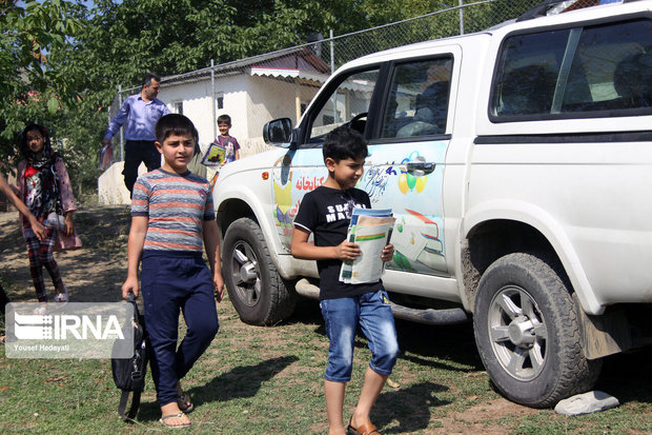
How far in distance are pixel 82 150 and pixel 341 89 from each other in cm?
3443

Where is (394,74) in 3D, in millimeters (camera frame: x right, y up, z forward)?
(482, 1000, 5426)

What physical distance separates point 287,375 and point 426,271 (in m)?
1.19

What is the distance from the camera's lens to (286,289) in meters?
6.54

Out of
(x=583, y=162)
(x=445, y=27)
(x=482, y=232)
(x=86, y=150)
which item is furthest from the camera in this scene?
(x=86, y=150)

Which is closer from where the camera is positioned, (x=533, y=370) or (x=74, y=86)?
(x=533, y=370)

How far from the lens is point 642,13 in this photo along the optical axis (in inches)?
154

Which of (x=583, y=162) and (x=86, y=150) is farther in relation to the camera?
(x=86, y=150)

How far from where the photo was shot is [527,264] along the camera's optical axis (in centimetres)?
432

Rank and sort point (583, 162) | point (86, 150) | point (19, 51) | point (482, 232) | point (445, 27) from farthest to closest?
point (86, 150) → point (445, 27) → point (19, 51) → point (482, 232) → point (583, 162)

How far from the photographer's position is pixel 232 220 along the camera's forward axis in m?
7.19

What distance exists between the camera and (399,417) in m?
4.33

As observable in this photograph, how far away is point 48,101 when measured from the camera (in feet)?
21.0

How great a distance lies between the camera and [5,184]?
5.82m

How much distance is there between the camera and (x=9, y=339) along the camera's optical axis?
6.30 meters

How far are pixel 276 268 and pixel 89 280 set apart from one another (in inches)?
140

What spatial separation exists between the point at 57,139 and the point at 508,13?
22201mm

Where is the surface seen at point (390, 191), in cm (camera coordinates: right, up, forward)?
(42, 17, 510)

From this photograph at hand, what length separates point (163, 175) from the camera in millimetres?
4449

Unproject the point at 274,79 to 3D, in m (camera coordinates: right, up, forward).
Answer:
(-1.52, 4.11, 23.17)

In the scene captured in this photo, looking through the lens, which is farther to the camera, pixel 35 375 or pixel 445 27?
pixel 445 27

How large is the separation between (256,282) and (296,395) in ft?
6.89

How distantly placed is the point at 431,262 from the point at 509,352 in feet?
2.47
